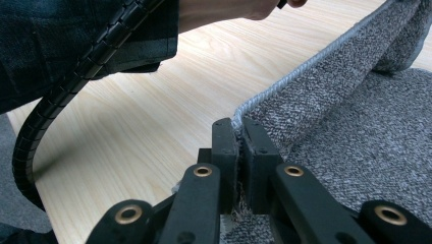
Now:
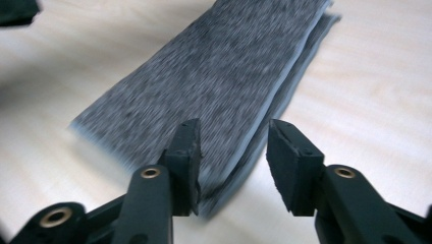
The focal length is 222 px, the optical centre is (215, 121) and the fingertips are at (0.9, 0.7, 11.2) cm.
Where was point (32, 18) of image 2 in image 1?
[160, 63]
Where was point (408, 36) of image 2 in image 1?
out of view
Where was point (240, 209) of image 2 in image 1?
out of view
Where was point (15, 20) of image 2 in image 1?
[145, 65]
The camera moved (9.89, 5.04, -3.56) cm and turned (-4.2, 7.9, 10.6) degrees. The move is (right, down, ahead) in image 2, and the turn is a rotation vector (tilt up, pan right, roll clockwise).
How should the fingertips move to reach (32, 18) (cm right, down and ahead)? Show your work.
In image 1: (160, 63)
Lens distortion: small
Corrected for the turn = (160, 63) rotated by (4.2, -7.9, -10.6) degrees = (112, 57)
Parallax in x = 112 − 32 = 80 px
Pixels from centre = 112 − 215 = -103 px
Depth = (focal length × move right − pixels from centre × move ahead) ÷ parallax = (222 × 9.89 − (-103) × (-3.56)) ÷ 80 = (2195.58 − 366.68) ÷ 80 = 1828.9 ÷ 80 = 22.9 cm
Right of the camera ≈ -19.1 cm
Down from the camera ≈ -10.7 cm
Offset = (right, down, depth) − fingertips = (-19.1, -10.7, 22.9) − (0.9, 0.7, 11.2) = (-20.0, -11.4, 11.7) cm
Between the fingers? no
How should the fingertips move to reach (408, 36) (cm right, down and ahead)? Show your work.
In image 1: out of view, so can't triangulate
Depth ≈ 24.3 cm
Right of the camera ≈ 21.2 cm
Down from the camera ≈ -9.5 cm
Offset = (right, down, depth) − fingertips = (21.2, -9.5, 24.3) − (0.9, 0.7, 11.2) = (20.3, -10.2, 13.1) cm
Between the fingers? no
